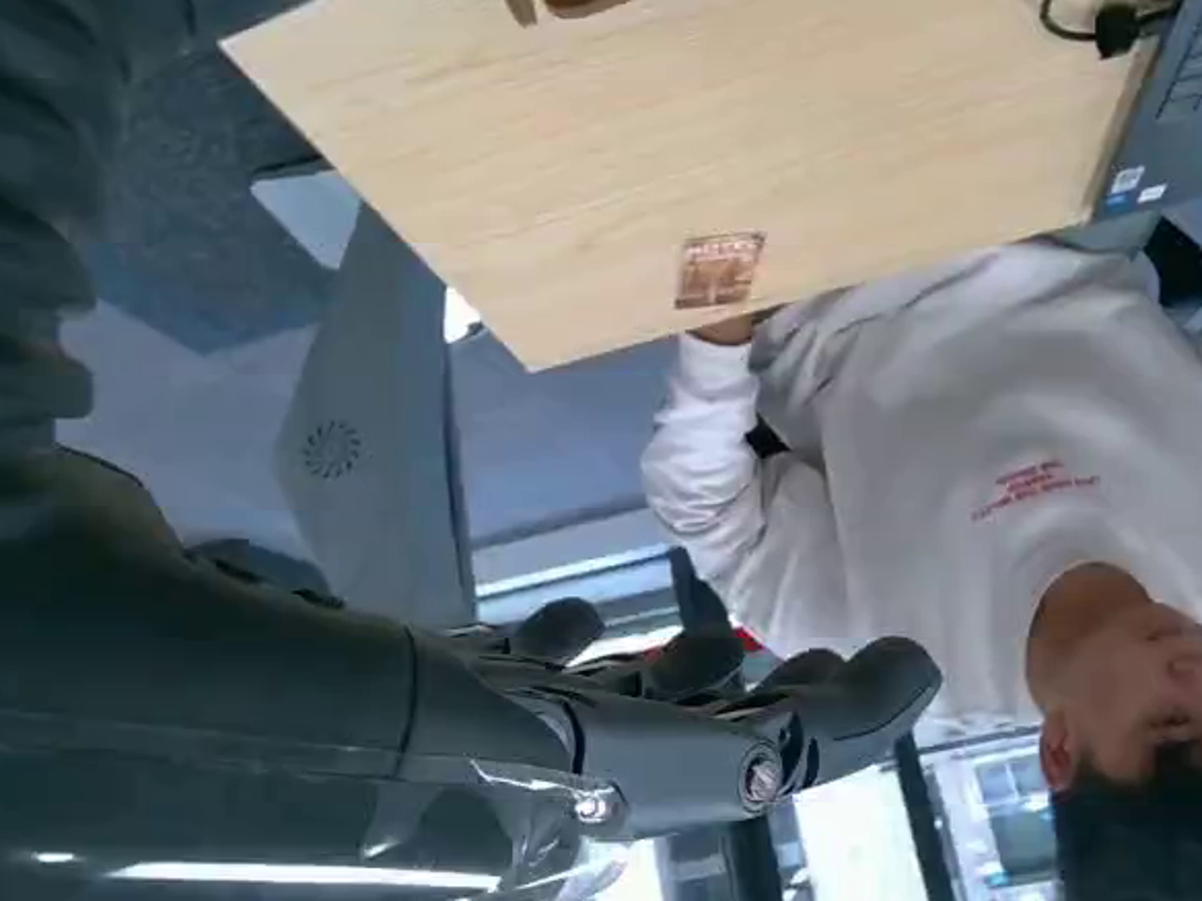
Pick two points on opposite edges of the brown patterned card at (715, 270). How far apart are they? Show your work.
Physical size ≈ 5.1 cm
Edge pixels: (682, 270), (754, 270)
Apparent size = 754 − 682 = 72 px
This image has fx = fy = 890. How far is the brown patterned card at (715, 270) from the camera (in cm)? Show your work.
Depth = focal length × physical size ÷ apparent size = 890 × 5.1 ÷ 72 = 63.0 cm
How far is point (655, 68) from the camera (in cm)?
42.2
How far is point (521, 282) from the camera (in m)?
0.57
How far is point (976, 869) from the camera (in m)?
3.36
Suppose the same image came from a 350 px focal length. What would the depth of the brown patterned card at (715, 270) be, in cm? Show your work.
Depth = focal length × physical size ÷ apparent size = 350 × 5.1 ÷ 72 = 24.8 cm
